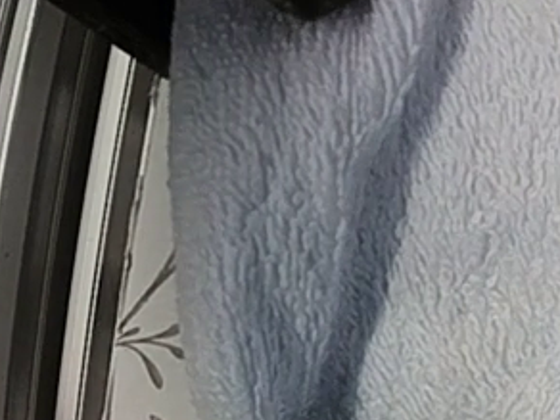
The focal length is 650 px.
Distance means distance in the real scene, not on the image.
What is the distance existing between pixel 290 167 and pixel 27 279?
0.337ft

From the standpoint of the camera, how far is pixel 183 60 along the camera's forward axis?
9.4 centimetres

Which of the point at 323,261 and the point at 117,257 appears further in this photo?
the point at 117,257

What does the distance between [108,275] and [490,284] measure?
104 millimetres

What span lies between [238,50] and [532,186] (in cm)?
4.5

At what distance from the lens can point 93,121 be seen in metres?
0.17

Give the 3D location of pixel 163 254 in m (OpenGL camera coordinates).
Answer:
(-0.022, -0.009, -0.126)

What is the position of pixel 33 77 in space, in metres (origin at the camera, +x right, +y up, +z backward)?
(-0.064, 0.033, -0.158)

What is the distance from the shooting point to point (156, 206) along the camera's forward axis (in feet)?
0.42

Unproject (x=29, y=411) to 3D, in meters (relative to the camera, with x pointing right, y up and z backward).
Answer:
(-0.068, -0.057, -0.166)

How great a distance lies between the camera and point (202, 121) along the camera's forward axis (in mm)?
92

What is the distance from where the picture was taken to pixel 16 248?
6.34 inches

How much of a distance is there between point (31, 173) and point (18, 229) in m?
0.01

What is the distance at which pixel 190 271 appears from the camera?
0.306 feet

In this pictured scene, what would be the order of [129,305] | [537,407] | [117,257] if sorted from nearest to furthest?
[537,407], [129,305], [117,257]

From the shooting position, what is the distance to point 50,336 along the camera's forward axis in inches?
6.54

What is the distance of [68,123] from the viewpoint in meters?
0.17

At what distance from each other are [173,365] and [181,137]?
0.05 m

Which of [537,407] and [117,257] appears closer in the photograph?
[537,407]

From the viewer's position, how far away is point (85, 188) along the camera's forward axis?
0.17 metres

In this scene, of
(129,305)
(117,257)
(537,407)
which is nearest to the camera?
(537,407)

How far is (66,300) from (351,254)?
0.10 metres
